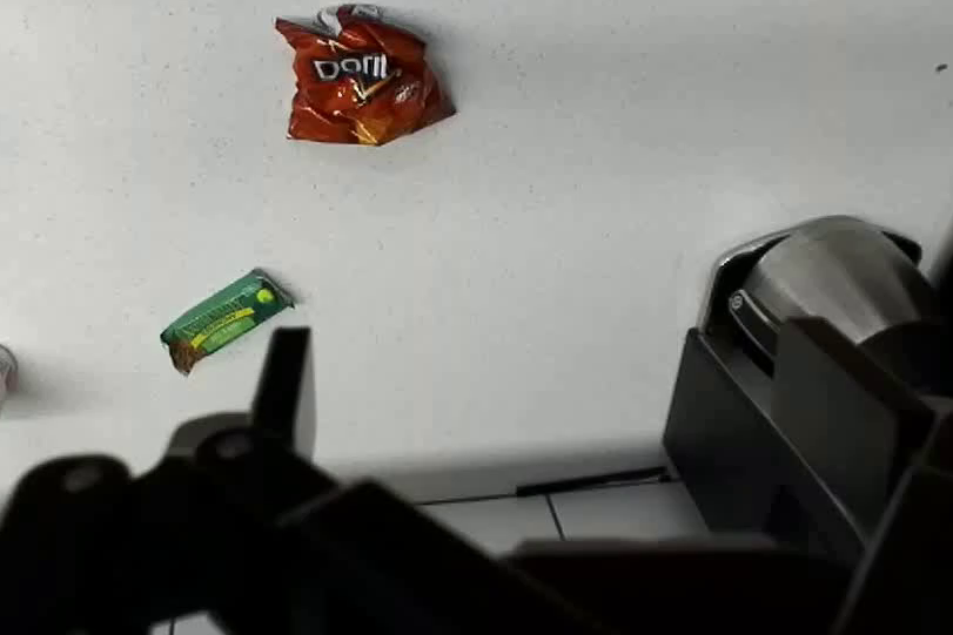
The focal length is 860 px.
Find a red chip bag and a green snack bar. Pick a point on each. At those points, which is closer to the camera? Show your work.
Red chip bag: pixel (367, 82), depth: about 61.8 cm
Green snack bar: pixel (228, 319), depth: about 75.6 cm
Depths: 61.8 < 75.6
Closer to the camera: red chip bag
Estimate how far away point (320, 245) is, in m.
0.749
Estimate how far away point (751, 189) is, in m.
0.771
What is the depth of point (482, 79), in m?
0.680
